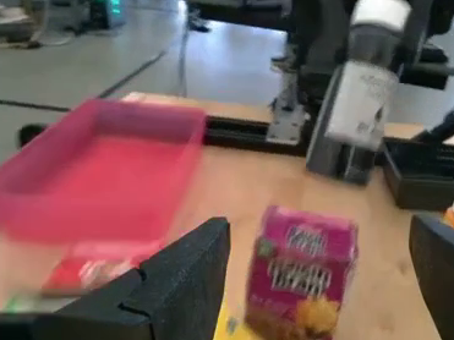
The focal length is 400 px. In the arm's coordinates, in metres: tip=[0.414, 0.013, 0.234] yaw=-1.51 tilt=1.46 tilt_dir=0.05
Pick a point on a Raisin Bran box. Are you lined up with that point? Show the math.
Raisin Bran box: at (302, 266)
Where the gripper would land if lowered vertically: below the picture
Offset right in the picture ≈ 0.016 m
Offset up in the picture ≈ 0.132 m
Picture right, in the arm's axes = (cos(yaw), sin(yaw)) = (cos(-1.51), sin(-1.51)) = (0.061, -0.998)
Picture up, in the arm's axes = (-sin(yaw), cos(yaw)) = (0.998, 0.061)
Move = offset right × picture right + offset up × picture up = 0.016 × (0.061, -0.998) + 0.132 × (0.998, 0.061) = (0.133, -0.008) m
Target = tip + move = (0.414, 0.013) + (0.133, -0.008) = (0.547, 0.005) m
Length of the move = √(0.133² + (-0.008)²) = 0.133 m
Lined up (within 0.02 m)? 0.133 ≥ 0.02, so no
